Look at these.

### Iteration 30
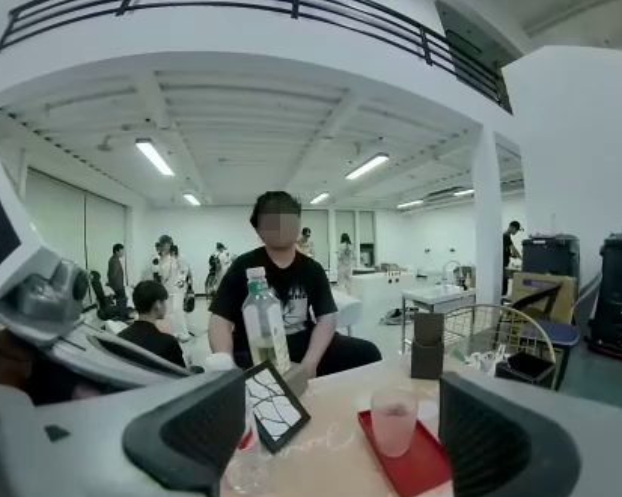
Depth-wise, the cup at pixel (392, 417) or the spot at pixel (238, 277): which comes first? the cup at pixel (392, 417)

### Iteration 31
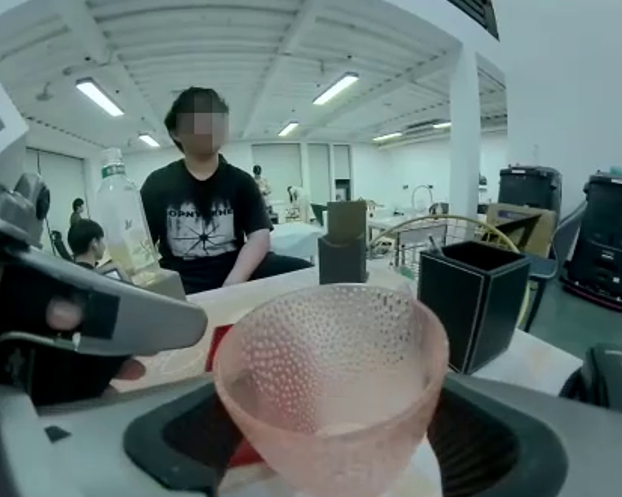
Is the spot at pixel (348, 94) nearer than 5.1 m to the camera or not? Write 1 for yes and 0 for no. 1
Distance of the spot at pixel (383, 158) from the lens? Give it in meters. about 4.92 m
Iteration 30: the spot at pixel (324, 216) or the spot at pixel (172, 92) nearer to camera the spot at pixel (172, 92)
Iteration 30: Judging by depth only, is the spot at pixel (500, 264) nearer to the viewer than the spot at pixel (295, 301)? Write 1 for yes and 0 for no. 0
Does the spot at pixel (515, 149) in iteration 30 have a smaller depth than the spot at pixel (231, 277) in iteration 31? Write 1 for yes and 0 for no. 0
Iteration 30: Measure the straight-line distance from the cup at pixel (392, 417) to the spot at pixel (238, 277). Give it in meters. about 0.78 m
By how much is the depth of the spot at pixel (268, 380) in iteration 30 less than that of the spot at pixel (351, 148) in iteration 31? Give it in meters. 4.42 m
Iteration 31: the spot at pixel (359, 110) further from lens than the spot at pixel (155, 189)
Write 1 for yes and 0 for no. 1
